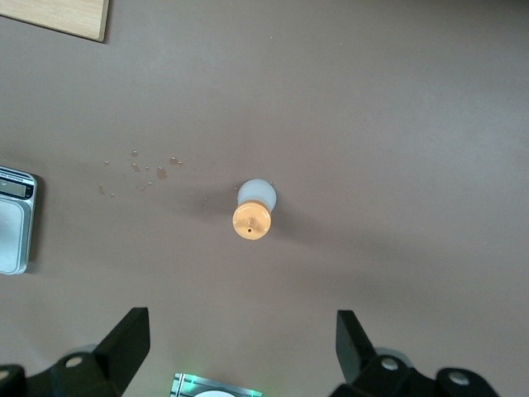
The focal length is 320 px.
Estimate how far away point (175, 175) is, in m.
0.594
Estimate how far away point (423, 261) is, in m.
0.618
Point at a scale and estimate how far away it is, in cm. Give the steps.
Location: (17, 184)
Edges: (18, 171), (18, 273)
Apparent span = 273 - 171 = 102 px
Actual span ≈ 19.4 cm
Depth = focal length · actual span / apparent span = 320 · 19.4 / 102 = 60.9 cm
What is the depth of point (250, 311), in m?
0.649
